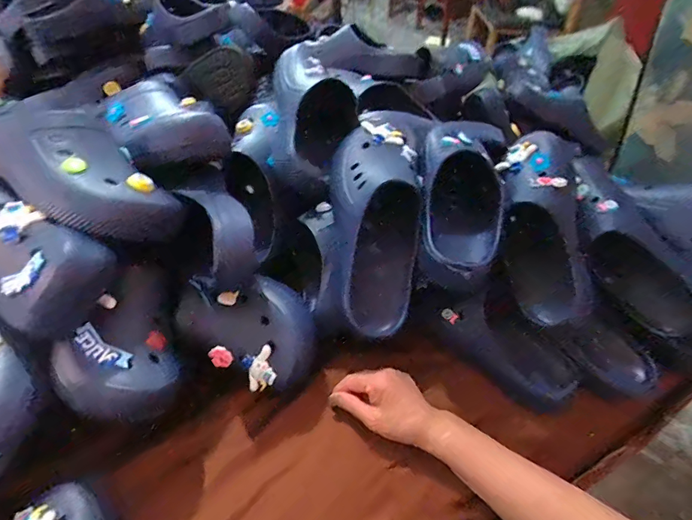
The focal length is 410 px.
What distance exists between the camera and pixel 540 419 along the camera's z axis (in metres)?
0.518

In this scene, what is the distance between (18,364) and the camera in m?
0.393

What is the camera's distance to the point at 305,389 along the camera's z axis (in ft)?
1.626

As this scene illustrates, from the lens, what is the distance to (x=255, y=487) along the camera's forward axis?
452 millimetres

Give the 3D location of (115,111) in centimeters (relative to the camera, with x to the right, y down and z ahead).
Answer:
(-29.5, -19.0, 52.9)

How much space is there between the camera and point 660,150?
70.5 centimetres

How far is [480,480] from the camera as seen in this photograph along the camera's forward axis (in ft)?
1.387

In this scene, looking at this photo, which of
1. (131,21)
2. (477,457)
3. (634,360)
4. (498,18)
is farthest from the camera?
(498,18)

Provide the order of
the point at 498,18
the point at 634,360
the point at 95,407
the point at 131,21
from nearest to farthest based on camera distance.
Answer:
1. the point at 95,407
2. the point at 634,360
3. the point at 131,21
4. the point at 498,18

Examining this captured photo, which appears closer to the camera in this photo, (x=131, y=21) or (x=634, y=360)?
(x=634, y=360)

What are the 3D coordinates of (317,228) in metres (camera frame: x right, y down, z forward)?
(-0.037, -0.041, 0.533)

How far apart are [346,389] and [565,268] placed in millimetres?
295

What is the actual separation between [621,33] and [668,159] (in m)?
0.487

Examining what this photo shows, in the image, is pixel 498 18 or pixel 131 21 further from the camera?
pixel 498 18

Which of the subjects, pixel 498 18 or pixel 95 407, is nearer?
pixel 95 407

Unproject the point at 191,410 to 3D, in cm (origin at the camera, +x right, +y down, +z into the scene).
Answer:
(-17.5, 17.0, 46.9)

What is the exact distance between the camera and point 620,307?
1.735 ft

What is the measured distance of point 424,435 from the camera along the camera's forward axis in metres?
0.444

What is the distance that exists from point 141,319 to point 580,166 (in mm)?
591

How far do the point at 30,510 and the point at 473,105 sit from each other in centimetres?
103.4

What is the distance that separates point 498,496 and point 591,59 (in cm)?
130.8

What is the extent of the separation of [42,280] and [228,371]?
0.214 meters

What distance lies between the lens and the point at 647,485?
114.8 centimetres
